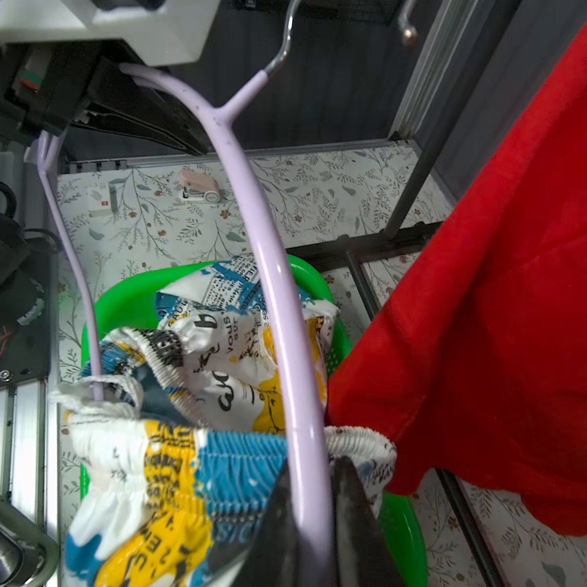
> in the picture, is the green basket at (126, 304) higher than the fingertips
yes
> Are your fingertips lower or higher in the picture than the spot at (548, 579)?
higher
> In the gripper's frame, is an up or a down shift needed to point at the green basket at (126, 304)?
down
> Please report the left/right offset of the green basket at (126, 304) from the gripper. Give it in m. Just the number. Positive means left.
+0.218
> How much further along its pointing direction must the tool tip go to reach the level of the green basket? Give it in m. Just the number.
0.252
